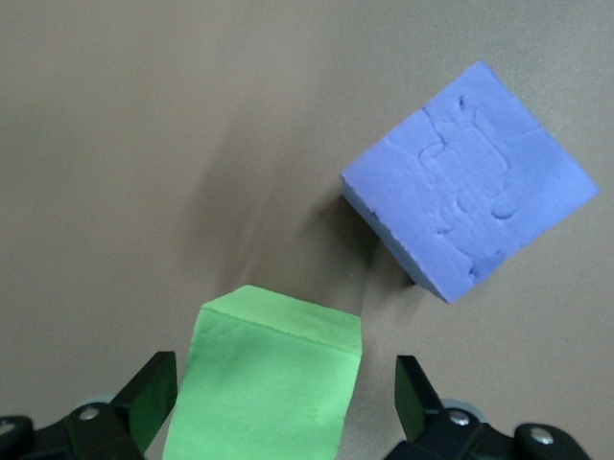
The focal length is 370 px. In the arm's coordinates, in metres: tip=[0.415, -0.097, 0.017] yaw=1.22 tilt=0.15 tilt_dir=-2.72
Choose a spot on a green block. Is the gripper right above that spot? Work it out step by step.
Green block: at (271, 369)
Going straight down, the gripper lands at: (286, 374)
Error right in the picture ≈ 0.001 m
Error up in the picture ≈ 0.014 m
Picture right, in the arm's axes = (cos(yaw), sin(yaw)) = (cos(1.22), sin(1.22)) = (0.344, 0.939)
Picture up, in the arm's axes = (-sin(yaw), cos(yaw)) = (-0.939, 0.344)
Move = error right * picture right + error up * picture up = 0.001 * (0.344, 0.939) + 0.014 * (-0.939, 0.344) = (-0.013, 0.006) m
Target = tip + move = (0.415, -0.097) + (-0.013, 0.006) = (0.402, -0.091) m
Distance to move = sqrt((-0.013)^2 + 0.006^2) = 0.014 m
Lined up (within 0.02 m)? 0.014 < 0.02, so yes
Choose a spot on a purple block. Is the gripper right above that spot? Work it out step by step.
Purple block: at (463, 184)
Going straight down, the gripper lands at: (286, 374)
Error right in the picture ≈ 0.068 m
Error up in the picture ≈ 0.077 m
Picture right, in the arm's axes = (cos(yaw), sin(yaw)) = (cos(1.22), sin(1.22)) = (0.344, 0.939)
Picture up, in the arm's axes = (-sin(yaw), cos(yaw)) = (-0.939, 0.344)
Move = error right * picture right + error up * picture up = 0.068 * (0.344, 0.939) + 0.077 * (-0.939, 0.344) = (-0.049, 0.090) m
Target = tip + move = (0.415, -0.097) + (-0.049, 0.090) = (0.366, -0.007) m
Distance to move = sqrt((-0.049)^2 + 0.090^2) = 0.102 m
Lined up (within 0.02 m)? 0.102 >= 0.02, so no
